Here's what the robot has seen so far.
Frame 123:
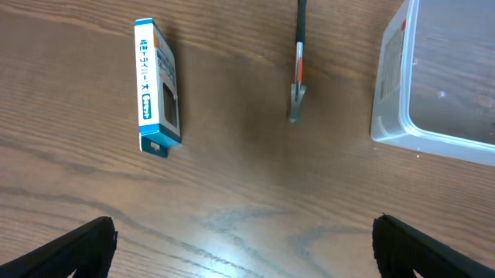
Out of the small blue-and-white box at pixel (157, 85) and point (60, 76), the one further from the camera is point (60, 76).
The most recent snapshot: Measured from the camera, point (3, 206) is 32 centimeters away.
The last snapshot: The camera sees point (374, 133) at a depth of 31 centimeters.
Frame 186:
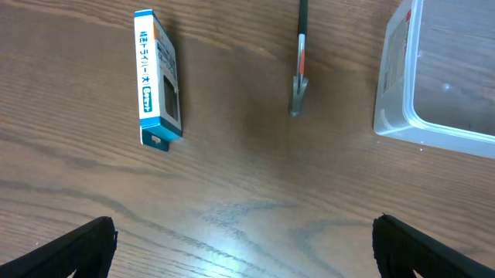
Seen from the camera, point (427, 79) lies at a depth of 32 centimeters.
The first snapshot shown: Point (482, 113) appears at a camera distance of 32 centimeters.
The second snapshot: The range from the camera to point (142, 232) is 30 centimeters.
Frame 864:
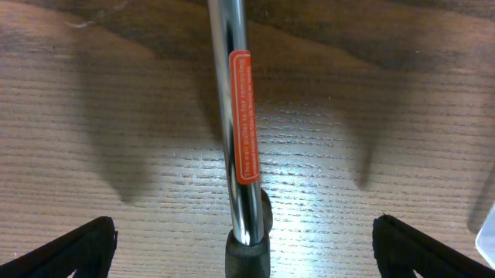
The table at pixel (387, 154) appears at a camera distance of 10 centimeters.
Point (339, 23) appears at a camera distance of 8 centimeters.
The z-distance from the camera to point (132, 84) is 9 centimeters.
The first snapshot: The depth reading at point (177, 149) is 32 centimeters.
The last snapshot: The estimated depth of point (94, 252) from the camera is 7 centimeters.
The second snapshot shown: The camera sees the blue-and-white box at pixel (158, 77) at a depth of 26 centimeters.
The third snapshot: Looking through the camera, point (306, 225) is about 12 centimeters away.
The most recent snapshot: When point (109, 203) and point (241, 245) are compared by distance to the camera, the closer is point (241, 245).
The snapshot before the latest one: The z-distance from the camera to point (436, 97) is 32 centimeters.
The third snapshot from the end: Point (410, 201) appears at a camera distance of 30 centimeters.
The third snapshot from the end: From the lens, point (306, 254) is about 29 centimeters away.
